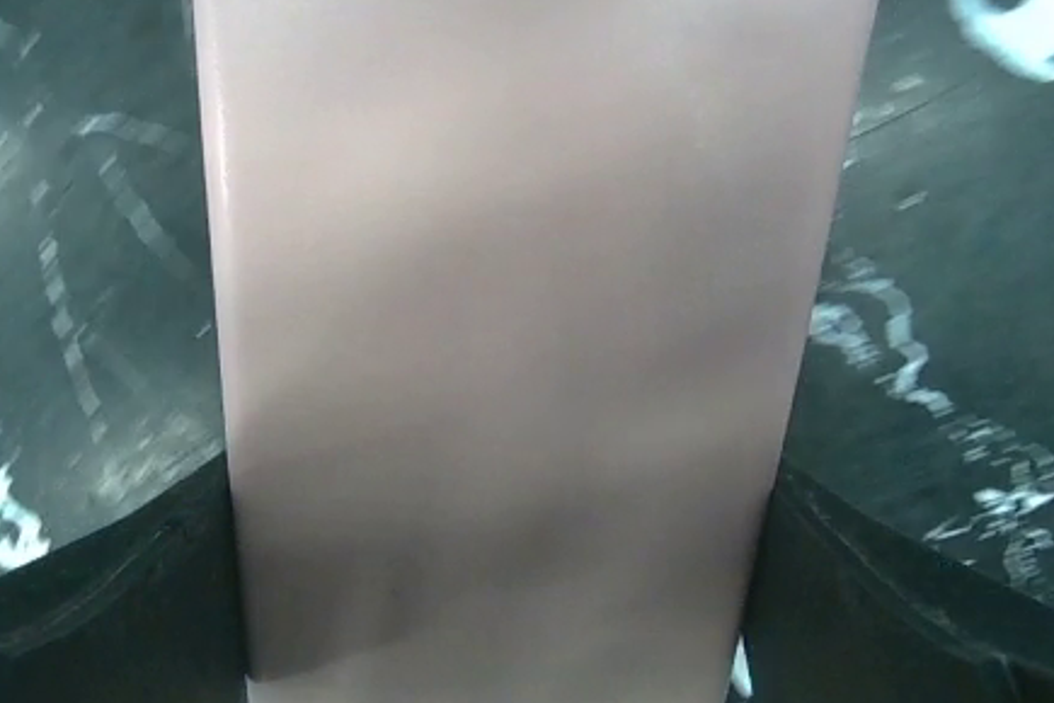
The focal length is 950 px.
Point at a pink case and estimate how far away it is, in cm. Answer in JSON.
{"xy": [536, 6], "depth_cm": 9.4}
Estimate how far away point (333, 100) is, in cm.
9.8
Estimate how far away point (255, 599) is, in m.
0.125
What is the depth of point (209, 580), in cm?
11.3
